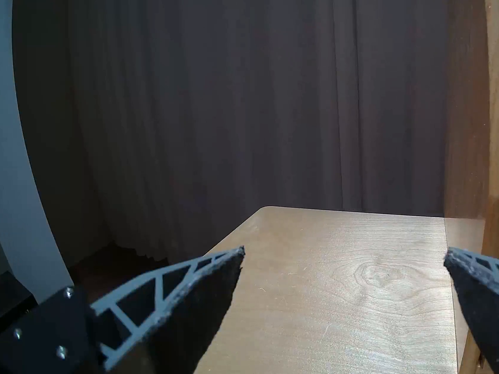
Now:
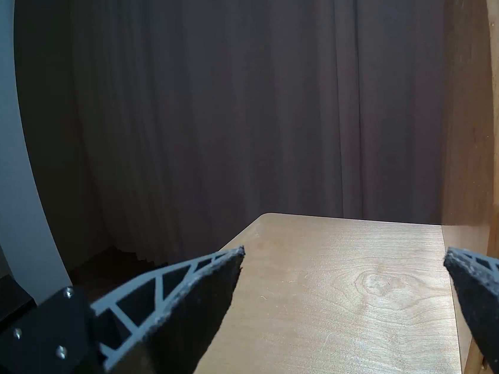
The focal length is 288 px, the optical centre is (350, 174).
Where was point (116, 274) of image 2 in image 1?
[116, 270]
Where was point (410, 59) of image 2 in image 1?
[409, 51]
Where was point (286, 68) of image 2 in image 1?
[284, 61]
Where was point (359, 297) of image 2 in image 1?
[358, 288]
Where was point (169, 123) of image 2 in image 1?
[167, 118]
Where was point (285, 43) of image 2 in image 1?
[283, 36]
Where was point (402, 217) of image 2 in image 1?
[402, 210]
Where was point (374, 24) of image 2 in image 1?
[373, 16]
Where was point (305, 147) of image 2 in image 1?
[304, 141]
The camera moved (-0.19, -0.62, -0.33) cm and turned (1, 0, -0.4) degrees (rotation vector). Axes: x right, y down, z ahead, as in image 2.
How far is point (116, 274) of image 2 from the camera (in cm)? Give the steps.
Match in image 1: (116, 270)
Lens distortion: too large to triangulate
Estimated depth: about 148.3 cm
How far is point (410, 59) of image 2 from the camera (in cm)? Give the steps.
Match in image 1: (409, 51)
Lens distortion: small
With the camera's turn undone = (409, 51) rotated by (-1, 0, 0.4) degrees = (409, 57)
Shift in y = 57 - 59 = -2 px, too small to triangulate
Estimated depth: about 96.3 cm
